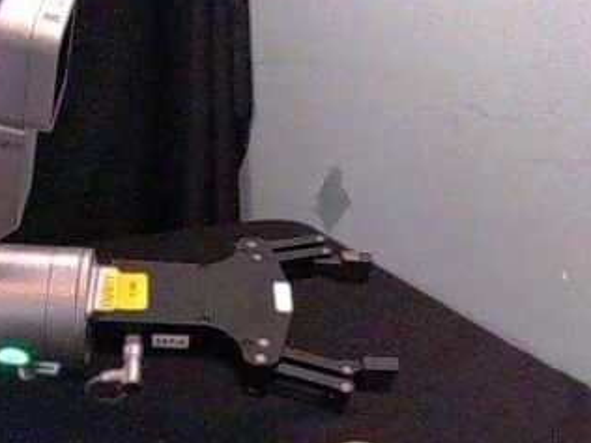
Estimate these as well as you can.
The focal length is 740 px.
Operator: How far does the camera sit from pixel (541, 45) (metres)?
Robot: about 0.564 metres
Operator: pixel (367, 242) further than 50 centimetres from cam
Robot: yes
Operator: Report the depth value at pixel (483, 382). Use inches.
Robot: about 21.9 inches
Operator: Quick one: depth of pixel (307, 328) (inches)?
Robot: about 25.3 inches
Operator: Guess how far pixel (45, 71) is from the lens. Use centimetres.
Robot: about 25.9 centimetres
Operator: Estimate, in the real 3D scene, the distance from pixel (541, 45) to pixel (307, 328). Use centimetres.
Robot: about 29.8 centimetres
